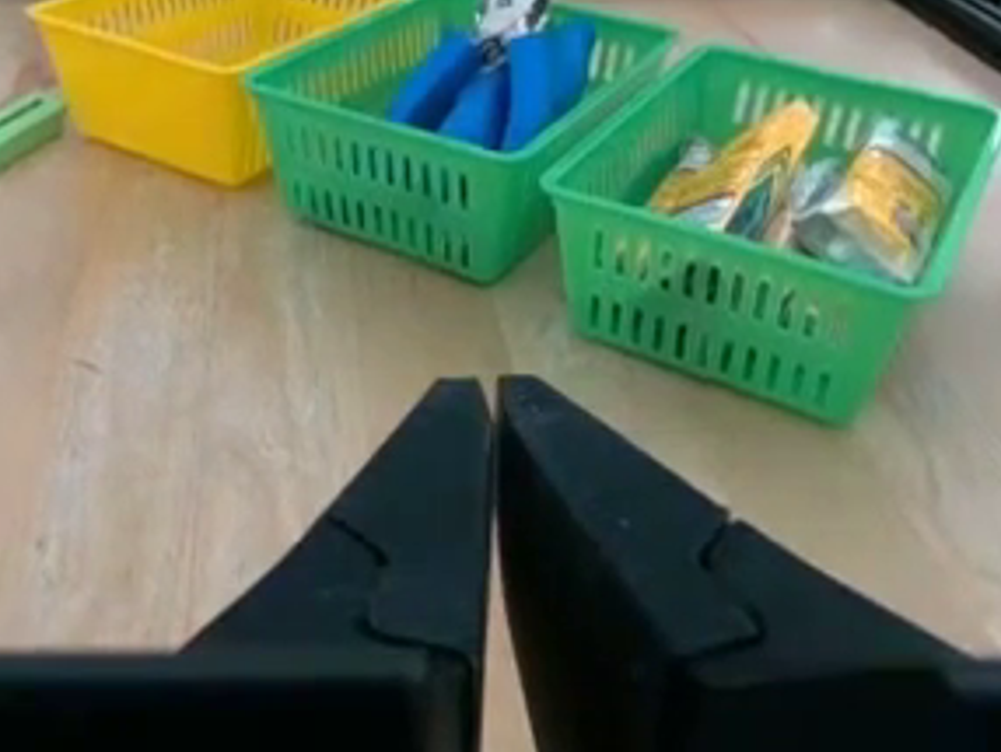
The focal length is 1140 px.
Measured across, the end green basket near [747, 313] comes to 115 mm.
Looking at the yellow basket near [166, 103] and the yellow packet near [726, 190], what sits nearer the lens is the yellow packet.
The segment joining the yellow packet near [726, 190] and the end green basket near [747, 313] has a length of 43 mm.
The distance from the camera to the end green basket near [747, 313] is 322 mm.
